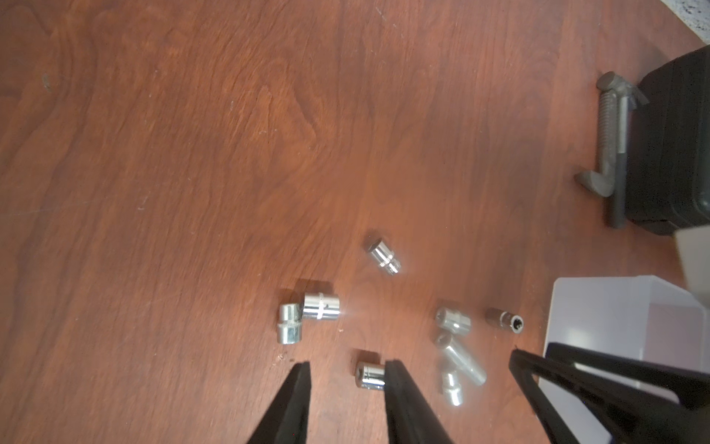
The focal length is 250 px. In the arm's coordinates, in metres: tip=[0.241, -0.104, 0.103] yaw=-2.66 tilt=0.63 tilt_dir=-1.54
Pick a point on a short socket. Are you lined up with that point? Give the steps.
Short socket: pixel (370, 376)
Spot straight below the gripper: (316, 318)
Offset right in the image ~ 0.041 m
Offset up in the image ~ -0.043 m
Image right, in the arm's axes = (cos(yaw), sin(yaw)) = (cos(-2.66), sin(-2.66)) = (-0.886, -0.463)
Image up, in the arm's axes = (-sin(yaw), cos(yaw)) = (0.463, -0.886)
Move = offset right * image right + offset up * image up = 0.041 * (-0.886, -0.463) + (-0.043) * (0.463, -0.886) = (-0.056, 0.019) m
New position = tip + move = (0.241, -0.104) + (-0.056, 0.019) = (0.185, -0.085) m
Distance to move = sqrt((-0.056)**2 + 0.019**2) = 0.059 m
Lined up (within 0.02 m)? 0.059 >= 0.02, so no
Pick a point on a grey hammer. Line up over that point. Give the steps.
Grey hammer: pixel (611, 147)
Spot straight below the gripper: (316, 318)
Offset right in the image ~ 0.340 m
Offset up in the image ~ 0.153 m
Image right, in the arm's axes = (cos(yaw), sin(yaw)) = (cos(-2.66), sin(-2.66)) = (-0.886, -0.463)
Image up, in the arm's axes = (-sin(yaw), cos(yaw)) = (0.463, -0.886)
Move = offset right * image right + offset up * image up = 0.340 * (-0.886, -0.463) + 0.153 * (0.463, -0.886) = (-0.230, -0.293) m
New position = tip + move = (0.241, -0.104) + (-0.230, -0.293) = (0.011, -0.397) m
Distance to move = sqrt((-0.230)**2 + (-0.293)**2) = 0.372 m
Lined up to begin with (within 0.02 m)? 0.372 >= 0.02, so no
